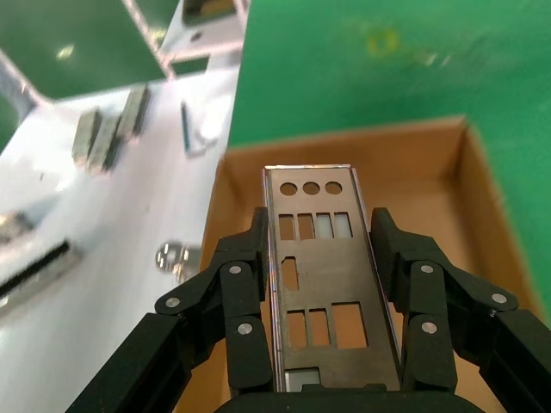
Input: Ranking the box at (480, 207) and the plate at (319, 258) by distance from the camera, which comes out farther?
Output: The box is the more distant one.
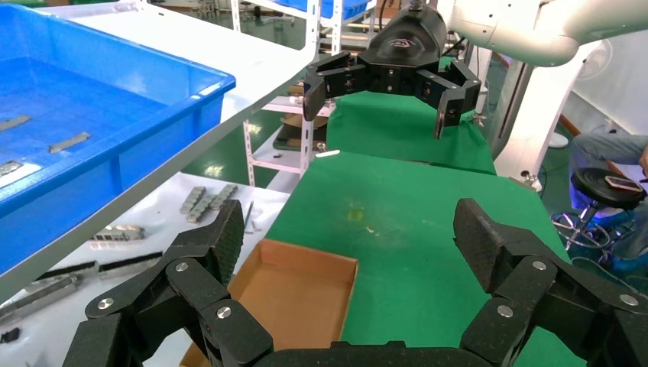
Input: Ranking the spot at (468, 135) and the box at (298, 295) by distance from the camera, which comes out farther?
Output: The spot at (468, 135) is the more distant one.
